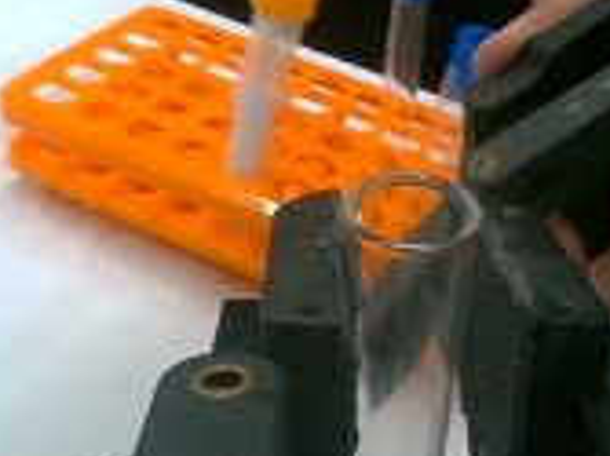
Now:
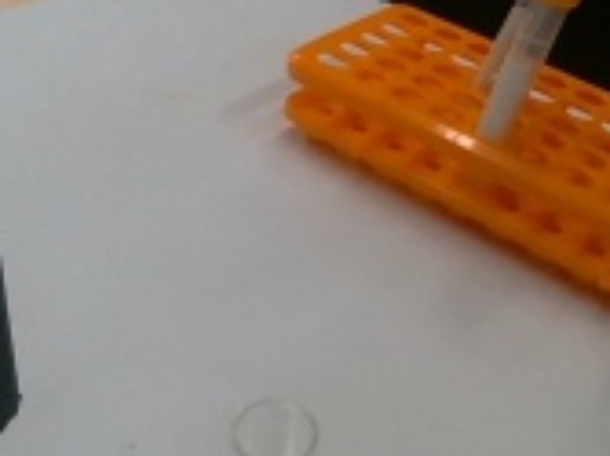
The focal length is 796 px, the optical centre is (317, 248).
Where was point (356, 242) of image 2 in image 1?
[97, 320]
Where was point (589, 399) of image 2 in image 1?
out of view
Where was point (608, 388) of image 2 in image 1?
out of view
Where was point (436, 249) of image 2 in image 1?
[199, 313]
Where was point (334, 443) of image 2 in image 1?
out of view
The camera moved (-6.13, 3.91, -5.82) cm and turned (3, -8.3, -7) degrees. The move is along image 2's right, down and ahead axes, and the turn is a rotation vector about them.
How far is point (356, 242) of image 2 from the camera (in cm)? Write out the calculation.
Same point in image 1: (97, 320)
Lens distortion: small
Corrected for the turn = (97, 320) rotated by (-3, 8.3, 7) degrees = (207, 340)
Parallax in x = 207 - 356 = -149 px
Pixels from centre = 207 - 317 = -110 px
Depth = (focal length * move right - pixels from centre * move ahead) / parallax = (796 * (-6.13) - (-110) * (-5.82)) / (-149) = (-4879.48 - 640.2) / (-149) = -5519.68 / (-149) = 37.0 cm
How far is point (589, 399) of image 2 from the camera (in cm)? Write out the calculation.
Same point in image 1: out of view, so can't triangulate
Depth ≈ 31.9 cm
